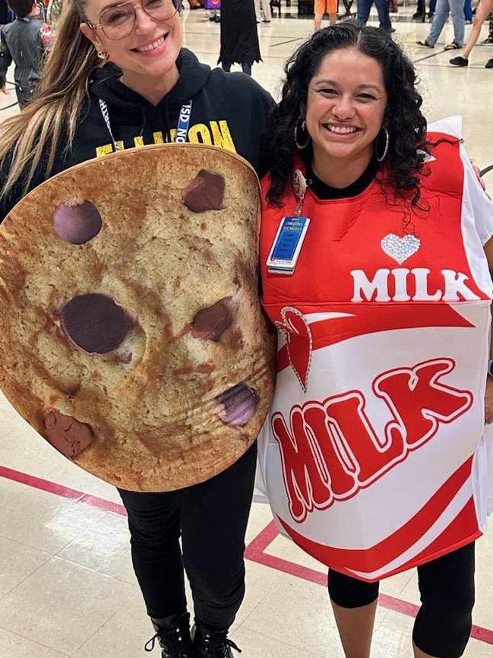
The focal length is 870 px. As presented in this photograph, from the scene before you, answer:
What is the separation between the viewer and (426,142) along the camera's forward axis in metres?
1.61

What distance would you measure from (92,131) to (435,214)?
25.6 inches

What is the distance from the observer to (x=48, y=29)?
598cm

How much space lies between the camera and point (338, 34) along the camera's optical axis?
1.58 meters

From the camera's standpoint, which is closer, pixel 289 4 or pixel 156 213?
pixel 156 213

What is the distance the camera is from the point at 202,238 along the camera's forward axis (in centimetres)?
159

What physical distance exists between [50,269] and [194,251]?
266 mm

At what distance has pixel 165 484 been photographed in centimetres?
169

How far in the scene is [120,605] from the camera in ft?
7.64

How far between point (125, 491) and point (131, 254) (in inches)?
20.3

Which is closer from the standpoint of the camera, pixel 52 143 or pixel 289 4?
pixel 52 143

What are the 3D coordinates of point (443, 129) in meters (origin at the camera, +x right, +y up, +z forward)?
(0.38, 0.38, 1.68)

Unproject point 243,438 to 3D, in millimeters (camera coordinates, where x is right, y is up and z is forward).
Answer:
(-6, -211, 1695)

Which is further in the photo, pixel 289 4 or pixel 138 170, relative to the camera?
pixel 289 4

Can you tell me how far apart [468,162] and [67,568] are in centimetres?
159

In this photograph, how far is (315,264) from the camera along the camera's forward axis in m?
1.56

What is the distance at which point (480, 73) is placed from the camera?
971cm

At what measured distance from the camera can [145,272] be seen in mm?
1581

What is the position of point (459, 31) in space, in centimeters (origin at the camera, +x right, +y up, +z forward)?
(270, 378, 1107)

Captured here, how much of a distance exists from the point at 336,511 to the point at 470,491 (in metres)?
0.26

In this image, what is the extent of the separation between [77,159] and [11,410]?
6.33 ft
